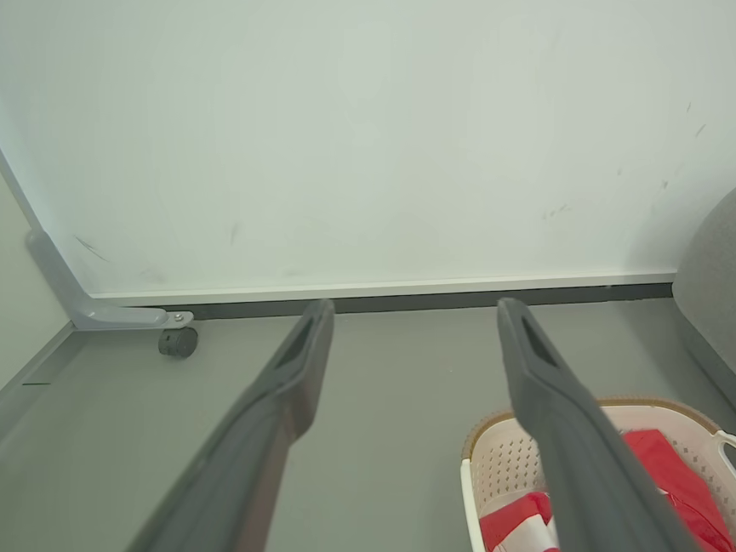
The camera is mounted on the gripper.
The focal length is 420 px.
Input: Estimate the real-world distance between the point at 373,76 and the point at 258,280. Give it in m. Number only.
Output: 0.418
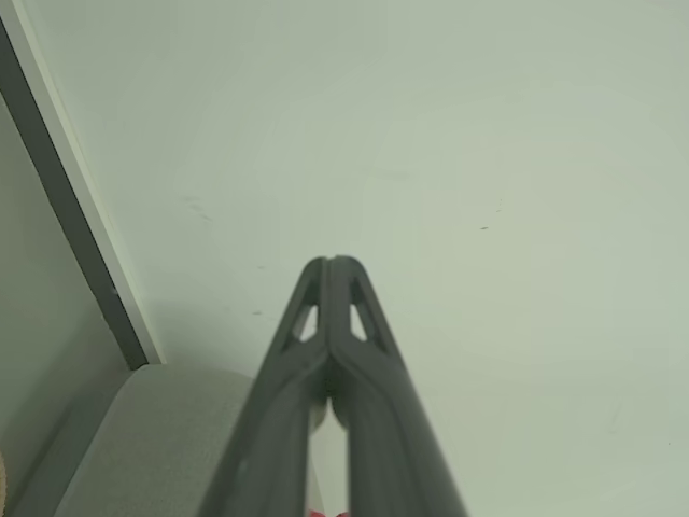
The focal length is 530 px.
Input: Estimate the real-world distance between the point at 506,434 and the point at 649,503. Give it in m. Number only.
Output: 0.316
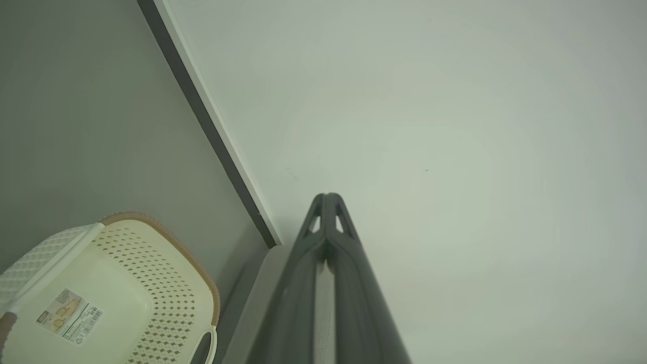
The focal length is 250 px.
Input: Estimate the real-world distance between the point at 247,175 and the point at 126,50. Give it in m. Number only.
Output: 0.396
